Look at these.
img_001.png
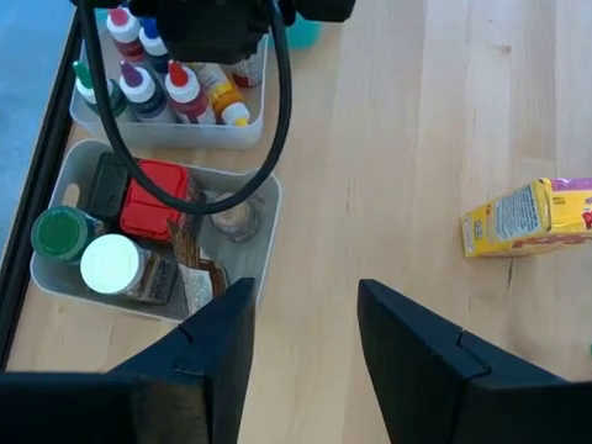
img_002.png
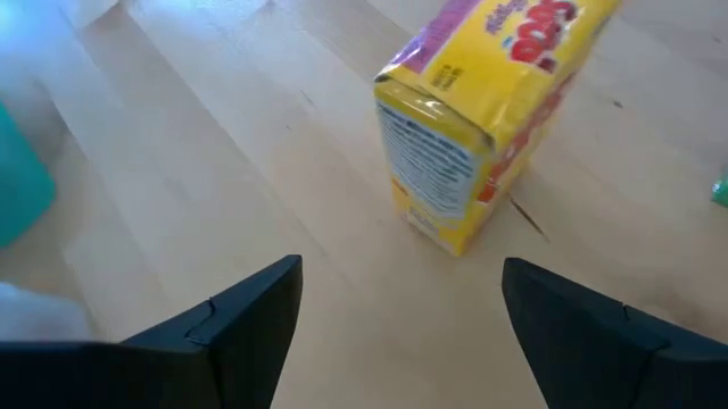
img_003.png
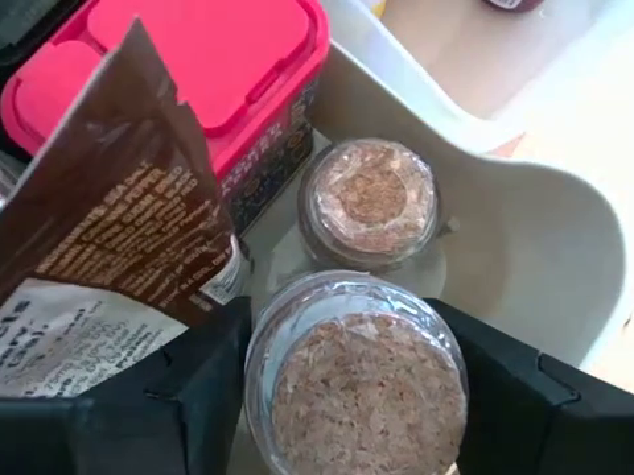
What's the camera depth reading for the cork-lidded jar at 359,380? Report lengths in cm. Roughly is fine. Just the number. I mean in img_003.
6
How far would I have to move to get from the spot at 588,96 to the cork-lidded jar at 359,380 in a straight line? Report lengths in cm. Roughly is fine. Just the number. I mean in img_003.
18
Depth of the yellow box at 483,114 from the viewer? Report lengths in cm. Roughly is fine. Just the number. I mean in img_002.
9
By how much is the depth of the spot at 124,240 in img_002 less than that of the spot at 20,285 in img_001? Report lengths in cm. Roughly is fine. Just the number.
13
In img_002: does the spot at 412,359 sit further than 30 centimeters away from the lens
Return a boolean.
False
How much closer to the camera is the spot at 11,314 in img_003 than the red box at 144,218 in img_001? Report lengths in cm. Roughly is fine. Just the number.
26
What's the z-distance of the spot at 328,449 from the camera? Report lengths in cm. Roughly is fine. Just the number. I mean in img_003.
6
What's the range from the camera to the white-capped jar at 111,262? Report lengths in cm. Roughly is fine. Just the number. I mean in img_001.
28
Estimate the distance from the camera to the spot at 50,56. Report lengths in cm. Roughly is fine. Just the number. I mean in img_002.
32
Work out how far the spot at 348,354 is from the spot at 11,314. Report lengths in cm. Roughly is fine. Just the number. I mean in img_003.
5
